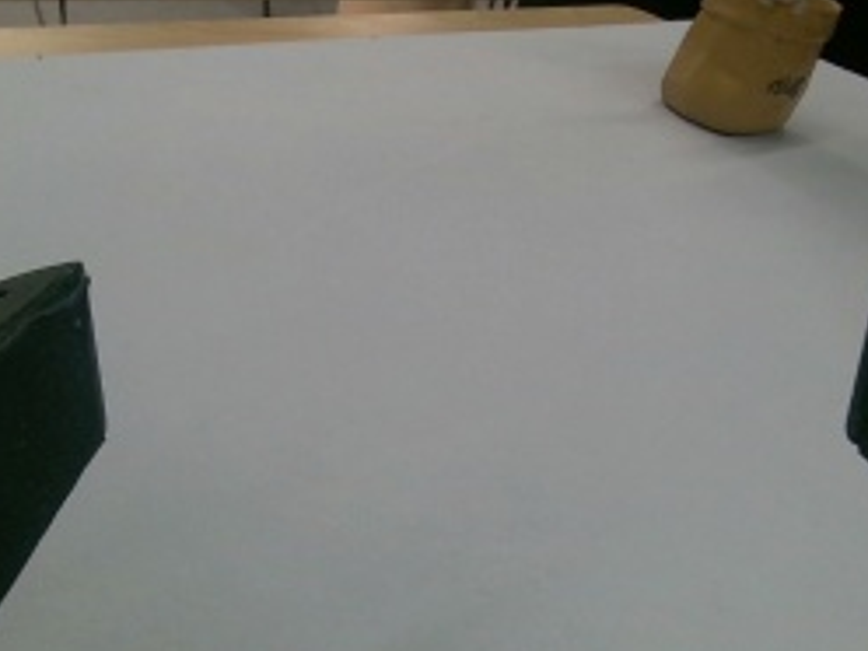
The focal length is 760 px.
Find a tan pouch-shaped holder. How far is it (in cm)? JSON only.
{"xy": [743, 61], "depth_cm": 42.0}
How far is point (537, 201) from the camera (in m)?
0.33
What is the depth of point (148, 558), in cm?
16.3
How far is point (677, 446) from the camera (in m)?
0.22
